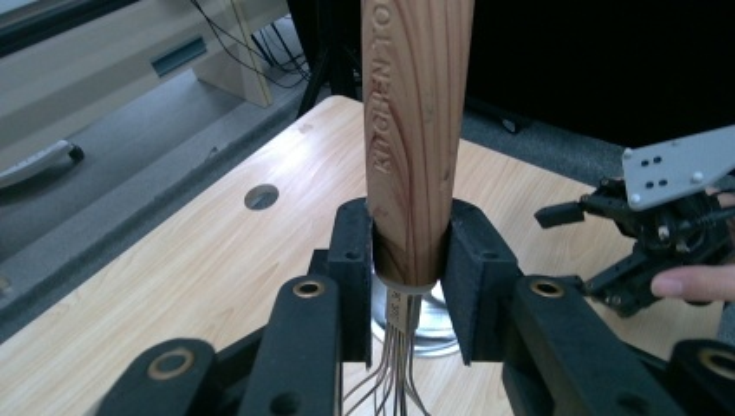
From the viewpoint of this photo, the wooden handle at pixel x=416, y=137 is 7.9 centimeters away.
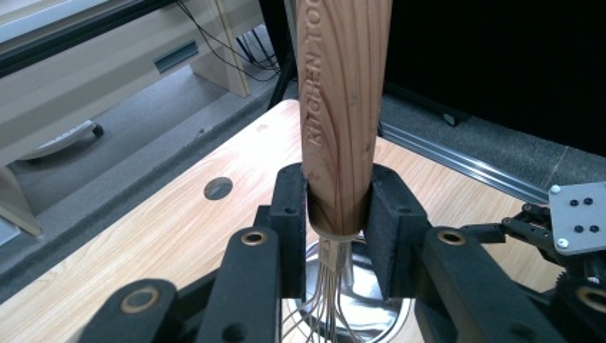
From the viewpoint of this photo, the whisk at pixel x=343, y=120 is 7.9 centimeters away.
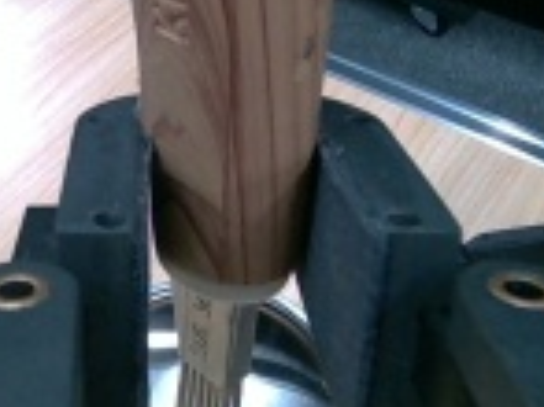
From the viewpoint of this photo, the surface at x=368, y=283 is 8.1 centimeters away.
